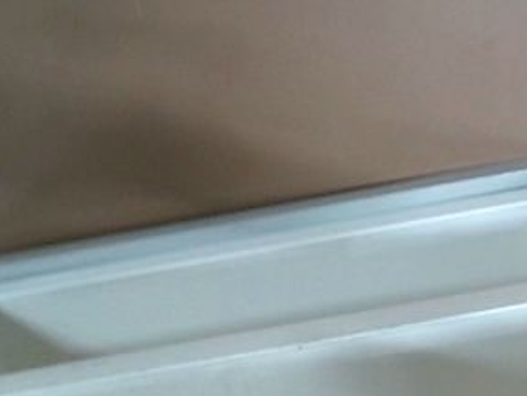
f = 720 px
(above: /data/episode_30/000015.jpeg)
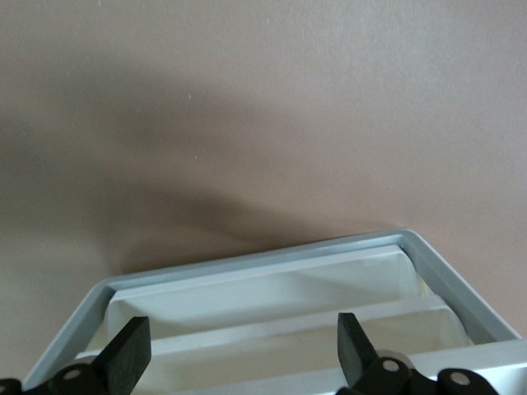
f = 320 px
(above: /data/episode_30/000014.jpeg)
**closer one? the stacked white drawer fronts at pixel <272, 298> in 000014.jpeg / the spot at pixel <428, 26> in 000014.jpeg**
spot at pixel <428, 26> in 000014.jpeg

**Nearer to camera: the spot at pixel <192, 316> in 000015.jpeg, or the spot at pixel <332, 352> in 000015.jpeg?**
spot at pixel <332, 352> in 000015.jpeg

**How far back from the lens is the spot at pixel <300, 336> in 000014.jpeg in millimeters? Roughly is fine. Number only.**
203

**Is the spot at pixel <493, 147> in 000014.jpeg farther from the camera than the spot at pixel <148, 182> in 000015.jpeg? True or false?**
false

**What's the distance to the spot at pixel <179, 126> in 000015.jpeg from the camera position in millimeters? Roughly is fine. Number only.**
298

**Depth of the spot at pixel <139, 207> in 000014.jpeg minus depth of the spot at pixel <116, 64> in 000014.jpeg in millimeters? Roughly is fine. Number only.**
46

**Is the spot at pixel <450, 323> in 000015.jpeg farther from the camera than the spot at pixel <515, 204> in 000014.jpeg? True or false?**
false

